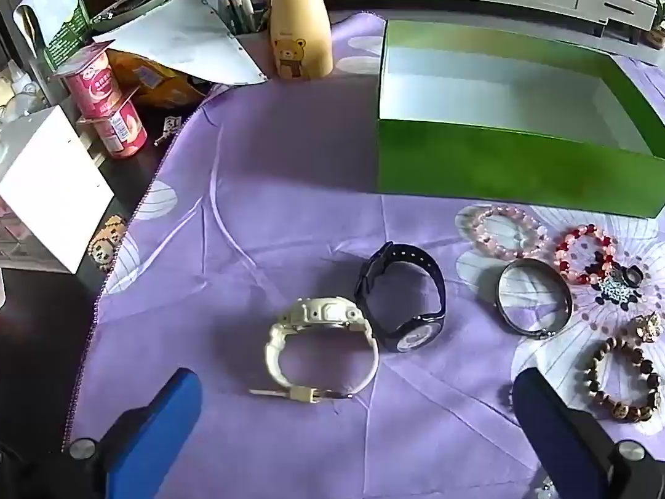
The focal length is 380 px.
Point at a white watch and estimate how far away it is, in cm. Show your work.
Position in the image: (323, 312)
Opposite edges: (309, 402), (327, 297)
Apparent size = sqrt((327 - 309)^2 + (402 - 297)^2) = 107 px
True size ≈ 6.0 cm
Distance from the camera = focal length * true size / apparent size = 380 * 6.0 / 107 = 21.3 cm
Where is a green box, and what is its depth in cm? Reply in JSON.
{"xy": [483, 114], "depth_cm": 36.1}
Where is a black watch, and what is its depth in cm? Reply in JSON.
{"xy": [418, 331], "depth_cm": 21.7}
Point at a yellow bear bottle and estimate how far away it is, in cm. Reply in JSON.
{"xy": [299, 17], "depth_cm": 34.5}
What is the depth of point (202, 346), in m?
0.235
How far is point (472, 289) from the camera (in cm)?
25.2
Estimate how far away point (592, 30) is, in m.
1.558
